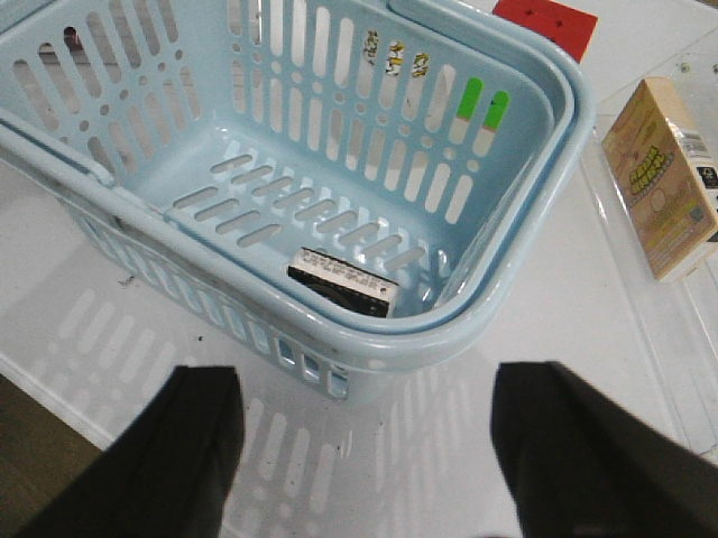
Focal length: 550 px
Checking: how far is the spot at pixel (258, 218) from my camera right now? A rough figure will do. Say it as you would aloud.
four hundred fifty-nine millimetres
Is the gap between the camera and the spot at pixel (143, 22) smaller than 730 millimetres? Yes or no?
yes
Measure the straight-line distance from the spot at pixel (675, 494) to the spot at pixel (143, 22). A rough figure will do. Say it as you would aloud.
four hundred sixteen millimetres
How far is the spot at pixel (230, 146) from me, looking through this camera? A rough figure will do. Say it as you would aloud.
four hundred ninety-eight millimetres
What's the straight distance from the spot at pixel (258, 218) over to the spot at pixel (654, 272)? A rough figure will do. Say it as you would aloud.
three hundred thirty-one millimetres
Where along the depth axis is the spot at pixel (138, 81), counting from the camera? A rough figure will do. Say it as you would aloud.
four hundred four millimetres
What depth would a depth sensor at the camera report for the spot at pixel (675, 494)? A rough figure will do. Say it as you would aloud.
sixty-nine millimetres
